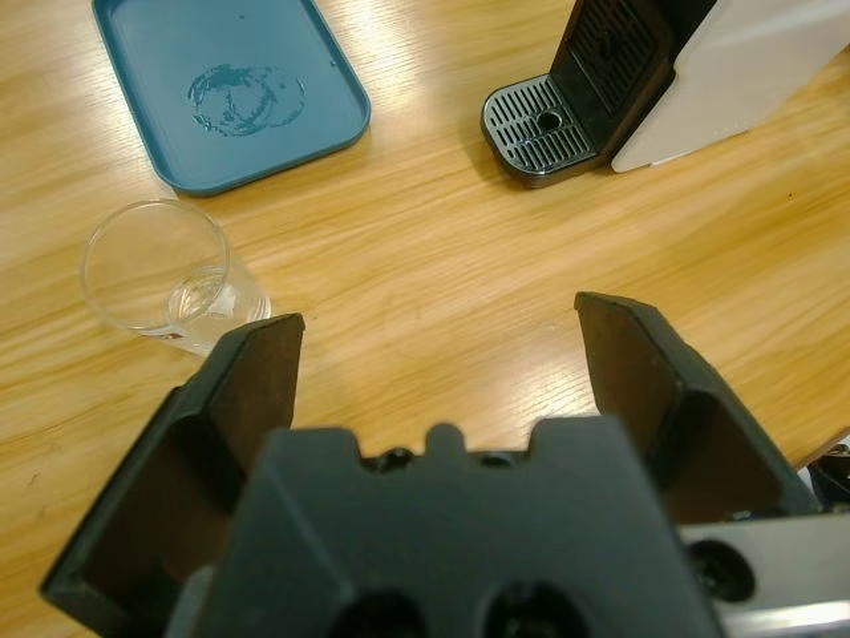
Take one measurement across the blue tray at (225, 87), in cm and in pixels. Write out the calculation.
Real size: about 17.1 cm
Opposite edges: (129, 106), (330, 33)
Apparent size = sqrt((330 - 129)^2 + (106 - 33)^2) = 214 px
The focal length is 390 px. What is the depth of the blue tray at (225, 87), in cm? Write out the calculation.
Depth = focal length * real size / apparent size = 390 * 17.1 / 214 = 31.2 cm
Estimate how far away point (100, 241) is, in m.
0.202
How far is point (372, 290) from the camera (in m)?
0.294
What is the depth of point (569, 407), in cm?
28.7
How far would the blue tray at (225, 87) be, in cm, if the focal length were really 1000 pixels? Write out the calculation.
Depth = focal length * real size / apparent size = 1000 * 17.1 / 214 = 79.9 cm
